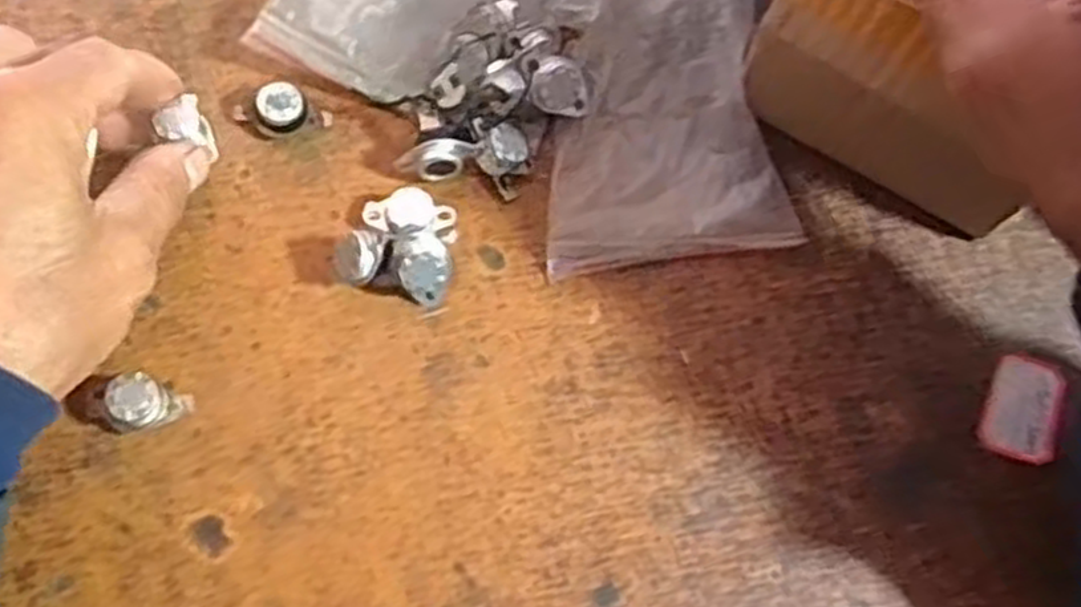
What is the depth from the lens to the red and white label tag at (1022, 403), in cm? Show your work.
Edges: (1038, 356), (1011, 462)
True size across the view ≈ 3.6 cm
Size in pixels = √((1038 - 1011)² + (462 - 356)²) = 109 px
Focal length ≈ 1000 px
Distance = focal length × true size / size in pixels = 1000 × 3.6 / 109 = 33.0 cm
